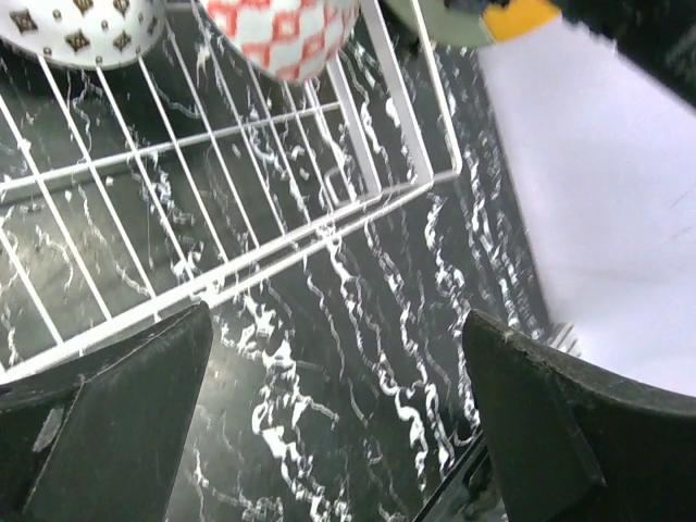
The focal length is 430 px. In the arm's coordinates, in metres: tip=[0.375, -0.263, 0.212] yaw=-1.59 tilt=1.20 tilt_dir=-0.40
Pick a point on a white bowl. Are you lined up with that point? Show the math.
White bowl: pixel (76, 33)
Where the gripper would land if lowered vertically: (142, 326)
Error right in the image ≈ -0.070 m
Error up in the image ≈ 0.146 m
Image right, in the arm's axes = (cos(yaw), sin(yaw)) = (cos(-1.59), sin(-1.59)) = (-0.019, -1.000)
Image up, in the arm's axes = (-sin(yaw), cos(yaw)) = (1.000, -0.019)
Move = error right * image right + error up * image up = -0.070 * (-0.019, -1.000) + 0.146 * (1.000, -0.019) = (0.147, 0.067) m
Goal = tip + move = (0.375, -0.263) + (0.147, 0.067) = (0.522, -0.196) m
Distance to move = sqrt(0.147^2 + 0.067^2) = 0.162 m
Lined up (within 0.02 m)? 0.162 >= 0.02, so no
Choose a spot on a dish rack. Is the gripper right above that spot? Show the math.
Dish rack: pixel (351, 207)
Where the gripper would land if lowered vertically: (142, 326)
Error right in the image ≈ 0.186 m
Error up in the image ≈ 0.123 m
Image right, in the arm's axes = (cos(yaw), sin(yaw)) = (cos(-1.59), sin(-1.59)) = (-0.019, -1.000)
Image up, in the arm's axes = (-sin(yaw), cos(yaw)) = (1.000, -0.019)
Move = error right * image right + error up * image up = 0.186 * (-0.019, -1.000) + 0.123 * (1.000, -0.019) = (0.119, -0.188) m
Goal = tip + move = (0.375, -0.263) + (0.119, -0.188) = (0.494, -0.451) m
Distance to move = sqrt(0.119^2 + (-0.188)^2) = 0.222 m
Lined up (within 0.02 m)? 0.222 >= 0.02, so no
